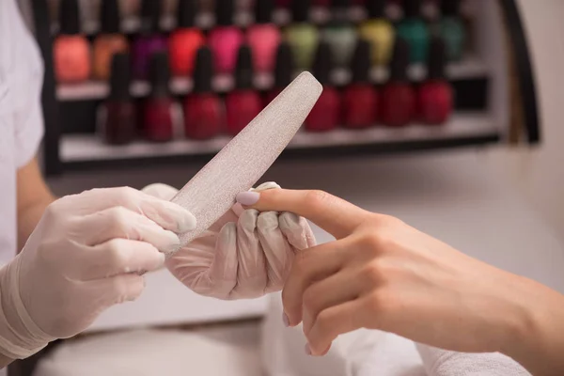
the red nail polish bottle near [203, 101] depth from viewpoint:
1158 mm
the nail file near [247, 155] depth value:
678 mm
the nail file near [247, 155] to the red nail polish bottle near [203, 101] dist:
488 mm
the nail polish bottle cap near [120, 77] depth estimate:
1122 mm
